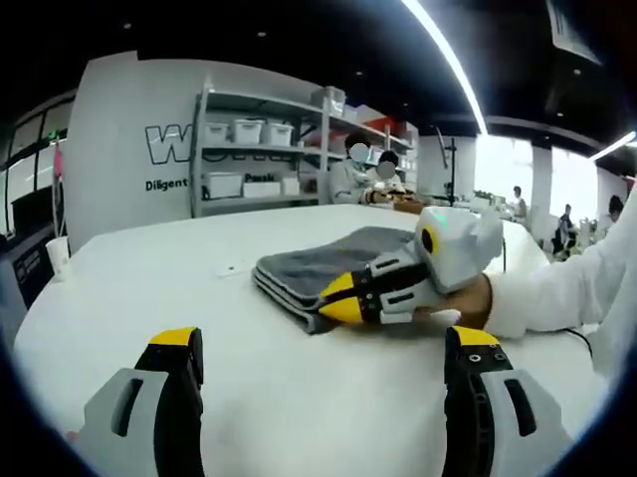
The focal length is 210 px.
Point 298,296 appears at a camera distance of 0.232 meters.
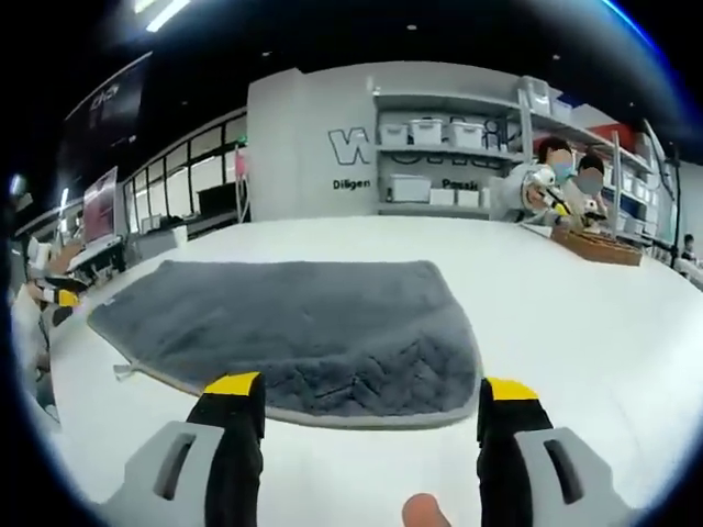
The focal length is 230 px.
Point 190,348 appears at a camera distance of 0.197 meters.
